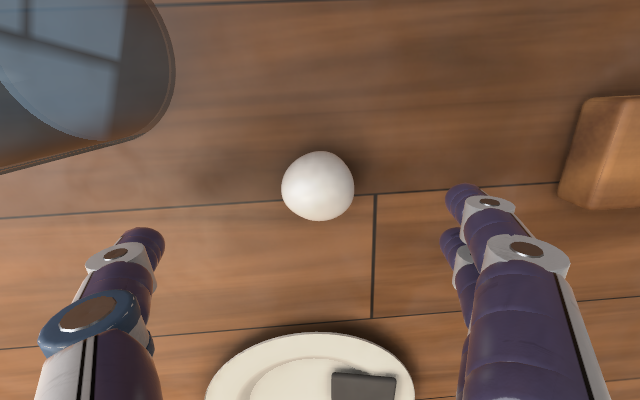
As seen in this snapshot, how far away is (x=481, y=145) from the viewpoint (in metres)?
0.16

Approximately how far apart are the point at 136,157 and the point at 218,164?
0.04 metres

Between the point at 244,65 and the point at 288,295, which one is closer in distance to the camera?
the point at 244,65

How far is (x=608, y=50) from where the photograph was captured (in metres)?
0.14

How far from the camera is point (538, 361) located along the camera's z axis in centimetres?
4.1

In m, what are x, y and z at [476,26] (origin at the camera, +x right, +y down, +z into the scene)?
(0.079, -0.087, 0.134)

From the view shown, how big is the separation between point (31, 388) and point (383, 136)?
1.053 ft

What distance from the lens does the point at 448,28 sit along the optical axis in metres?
0.13

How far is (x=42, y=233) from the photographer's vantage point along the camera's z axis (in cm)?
16.0

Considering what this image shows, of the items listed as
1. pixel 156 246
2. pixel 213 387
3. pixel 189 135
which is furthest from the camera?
pixel 213 387

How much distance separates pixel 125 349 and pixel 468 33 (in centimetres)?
18.4

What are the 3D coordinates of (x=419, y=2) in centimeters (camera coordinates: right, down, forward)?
(4.8, -9.5, 12.8)

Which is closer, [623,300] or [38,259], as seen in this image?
[38,259]

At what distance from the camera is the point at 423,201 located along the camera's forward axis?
0.549 ft

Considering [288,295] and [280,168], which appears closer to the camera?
[280,168]

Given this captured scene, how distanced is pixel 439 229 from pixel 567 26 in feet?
0.41

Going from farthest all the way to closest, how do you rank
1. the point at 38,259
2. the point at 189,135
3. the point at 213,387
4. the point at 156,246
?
the point at 213,387 → the point at 38,259 → the point at 189,135 → the point at 156,246

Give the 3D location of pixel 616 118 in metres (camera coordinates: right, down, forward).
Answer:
(0.148, -0.041, 0.133)

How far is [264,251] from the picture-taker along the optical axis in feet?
0.57

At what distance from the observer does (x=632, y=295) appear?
0.682 feet

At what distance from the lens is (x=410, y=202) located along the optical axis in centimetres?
16.7

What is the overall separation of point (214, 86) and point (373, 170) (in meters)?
0.10

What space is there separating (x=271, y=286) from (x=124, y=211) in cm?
10.1
